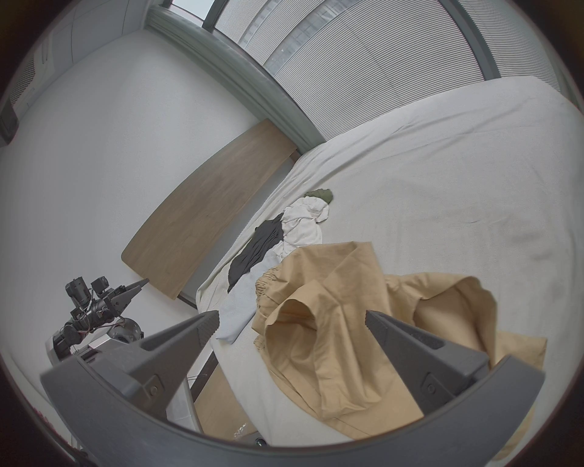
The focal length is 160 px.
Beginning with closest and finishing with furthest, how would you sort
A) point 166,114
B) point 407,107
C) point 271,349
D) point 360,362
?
point 360,362, point 271,349, point 407,107, point 166,114

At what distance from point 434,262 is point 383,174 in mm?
307

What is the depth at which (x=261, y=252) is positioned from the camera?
0.530 meters

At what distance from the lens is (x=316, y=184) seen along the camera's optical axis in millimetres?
650

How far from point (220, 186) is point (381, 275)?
1.019 m

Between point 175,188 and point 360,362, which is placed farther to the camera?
point 175,188

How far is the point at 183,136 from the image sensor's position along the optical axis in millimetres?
846

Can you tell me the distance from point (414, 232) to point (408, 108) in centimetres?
86.1

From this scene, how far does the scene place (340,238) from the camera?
365mm

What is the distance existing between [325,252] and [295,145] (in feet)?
4.389

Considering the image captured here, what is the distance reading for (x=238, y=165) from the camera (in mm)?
1019

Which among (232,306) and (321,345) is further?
(232,306)

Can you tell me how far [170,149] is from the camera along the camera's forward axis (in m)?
0.797

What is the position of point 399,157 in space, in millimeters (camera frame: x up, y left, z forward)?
(229, -322, 384)

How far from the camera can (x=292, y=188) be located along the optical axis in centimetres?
83.7

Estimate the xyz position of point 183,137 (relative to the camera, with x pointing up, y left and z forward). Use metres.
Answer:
(0.665, 0.746, 0.847)

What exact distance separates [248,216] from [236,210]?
120mm

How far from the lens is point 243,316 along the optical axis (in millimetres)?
385

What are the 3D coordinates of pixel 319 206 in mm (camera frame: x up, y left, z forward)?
(87, -88, 479)

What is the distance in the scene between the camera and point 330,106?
39.41 inches

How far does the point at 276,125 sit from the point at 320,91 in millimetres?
464

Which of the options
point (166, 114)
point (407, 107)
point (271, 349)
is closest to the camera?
point (271, 349)

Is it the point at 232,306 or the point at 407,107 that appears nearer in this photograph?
the point at 232,306
